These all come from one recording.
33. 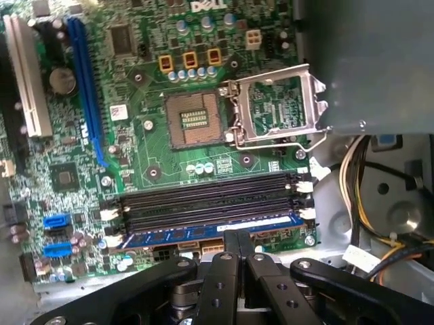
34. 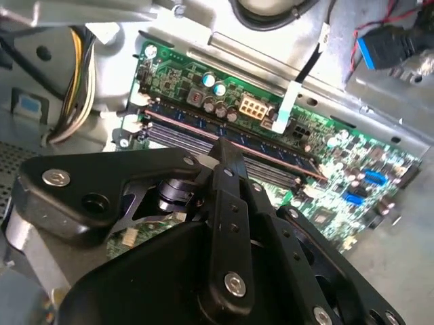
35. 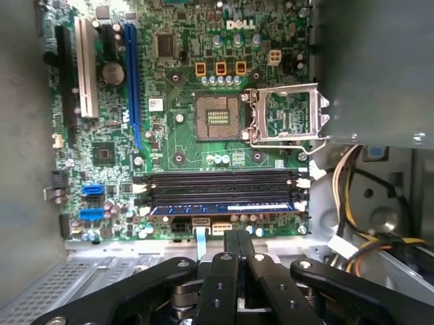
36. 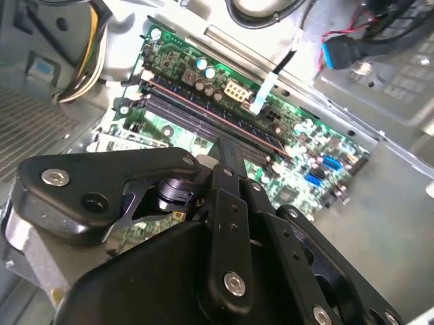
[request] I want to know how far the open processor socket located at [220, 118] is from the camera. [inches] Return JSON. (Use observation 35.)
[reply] {"estimate_in": 9.9}
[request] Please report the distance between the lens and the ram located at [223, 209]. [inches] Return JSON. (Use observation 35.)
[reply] {"estimate_in": 9.5}
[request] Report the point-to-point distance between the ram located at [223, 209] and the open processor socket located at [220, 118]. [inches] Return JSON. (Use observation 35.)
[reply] {"estimate_in": 3.3}
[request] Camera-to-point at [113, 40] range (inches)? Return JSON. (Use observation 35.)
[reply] {"estimate_in": 9.5}
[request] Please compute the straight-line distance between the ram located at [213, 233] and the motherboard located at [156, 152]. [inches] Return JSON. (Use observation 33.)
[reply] {"estimate_in": 3.0}
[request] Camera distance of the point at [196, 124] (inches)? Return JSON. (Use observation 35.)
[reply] {"estimate_in": 10.0}
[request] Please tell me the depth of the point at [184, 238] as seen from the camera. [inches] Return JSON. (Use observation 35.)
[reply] {"estimate_in": 10.5}
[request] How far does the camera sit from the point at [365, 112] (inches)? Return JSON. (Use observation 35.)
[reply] {"estimate_in": 6.8}
